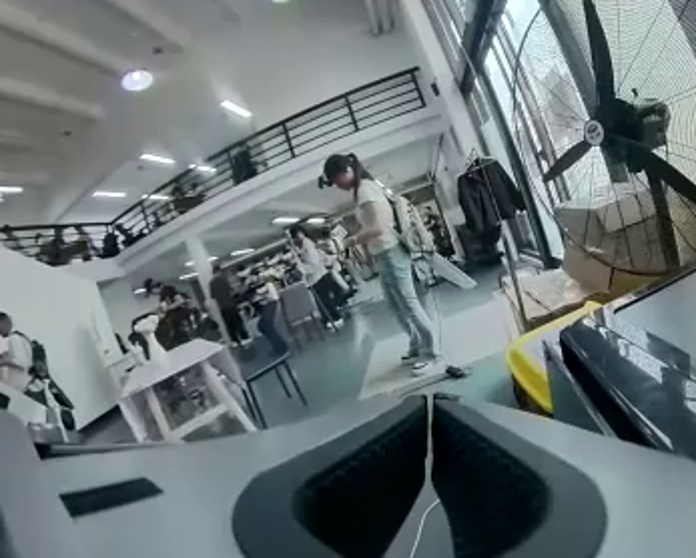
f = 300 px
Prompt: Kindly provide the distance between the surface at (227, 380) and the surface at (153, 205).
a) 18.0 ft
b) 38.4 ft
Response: a

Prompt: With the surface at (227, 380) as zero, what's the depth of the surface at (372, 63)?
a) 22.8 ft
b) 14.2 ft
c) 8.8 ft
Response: c

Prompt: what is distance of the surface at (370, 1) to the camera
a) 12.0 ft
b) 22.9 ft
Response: a

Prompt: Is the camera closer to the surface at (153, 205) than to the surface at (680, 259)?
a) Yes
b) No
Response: b

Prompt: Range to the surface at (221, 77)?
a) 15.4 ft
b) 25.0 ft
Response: a

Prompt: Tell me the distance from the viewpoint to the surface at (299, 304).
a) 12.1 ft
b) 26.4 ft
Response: a

